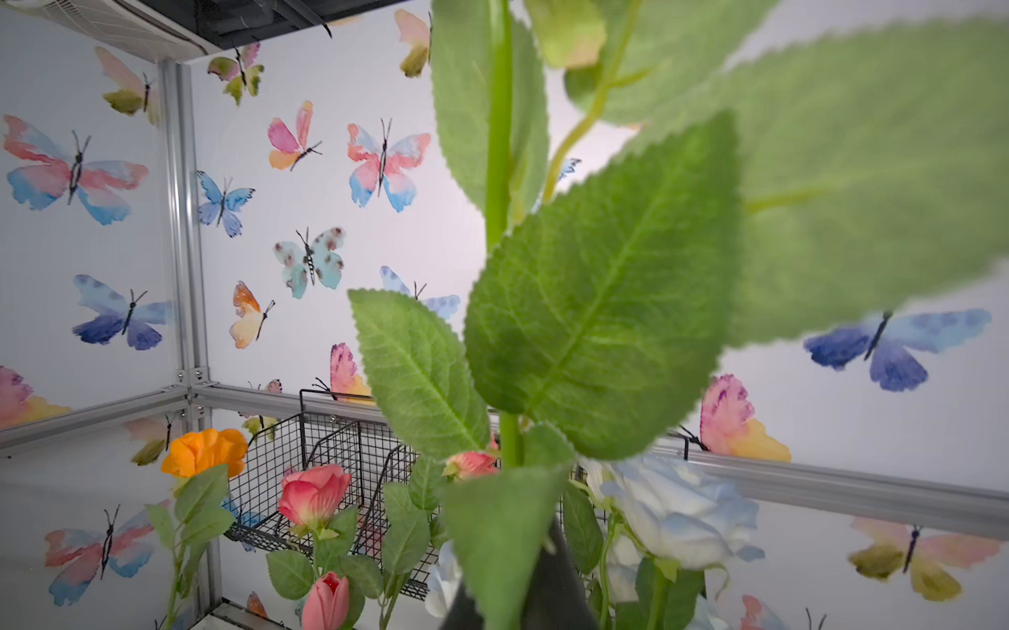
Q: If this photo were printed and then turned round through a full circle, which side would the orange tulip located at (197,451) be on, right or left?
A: Left.
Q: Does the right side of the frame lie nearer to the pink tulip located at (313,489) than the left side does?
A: No.
